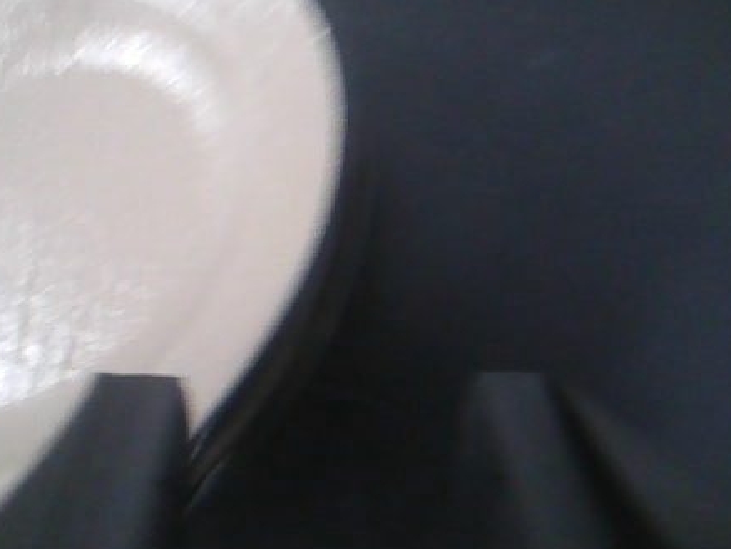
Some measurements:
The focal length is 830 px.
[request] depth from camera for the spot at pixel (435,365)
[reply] About 26.7 cm.
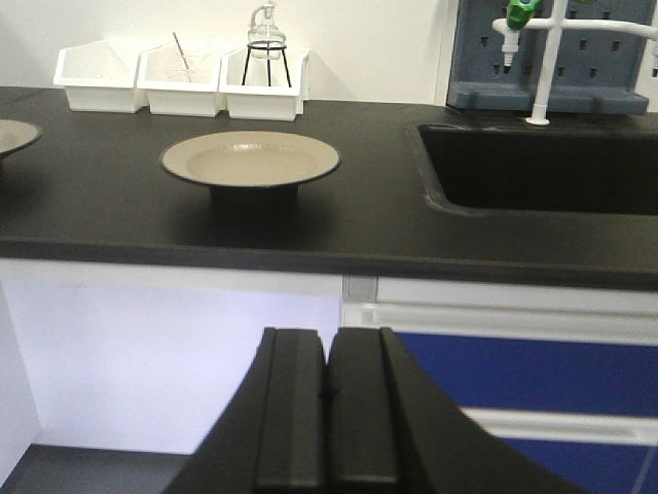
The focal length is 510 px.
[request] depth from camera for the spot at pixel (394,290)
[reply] About 56.1 cm.
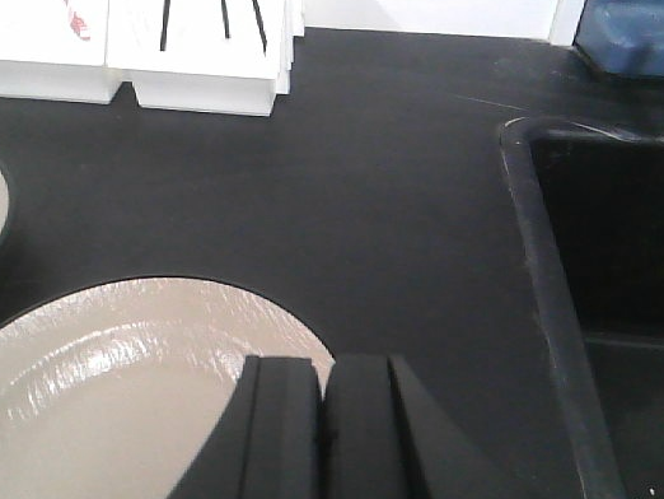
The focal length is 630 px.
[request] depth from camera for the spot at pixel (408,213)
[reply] About 50.6 cm.
